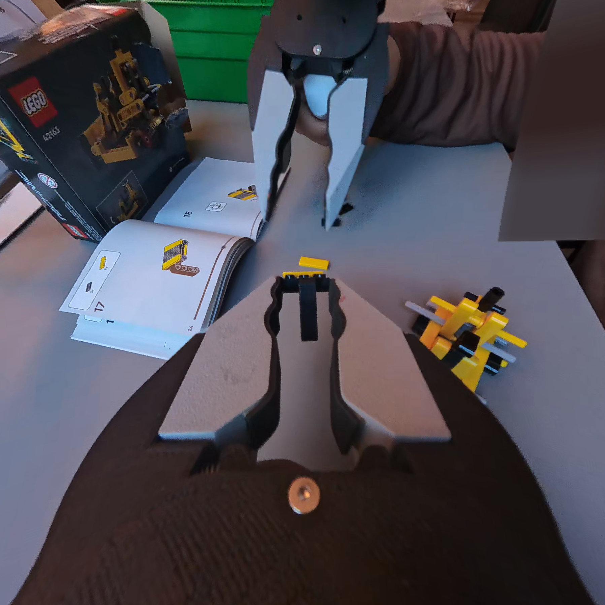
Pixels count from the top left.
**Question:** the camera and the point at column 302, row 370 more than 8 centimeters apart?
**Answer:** yes

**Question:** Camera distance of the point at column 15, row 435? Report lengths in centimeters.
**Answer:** Close to 16.3 centimeters.

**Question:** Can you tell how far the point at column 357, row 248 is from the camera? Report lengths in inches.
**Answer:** I'd estimate 9.3 inches.

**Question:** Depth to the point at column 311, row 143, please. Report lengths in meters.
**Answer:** Close to 0.335 meters.

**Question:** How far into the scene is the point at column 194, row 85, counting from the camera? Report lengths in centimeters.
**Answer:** Roughly 39.6 centimeters.

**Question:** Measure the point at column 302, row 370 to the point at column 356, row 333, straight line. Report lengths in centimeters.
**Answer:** Best guess: 9.3 centimeters.

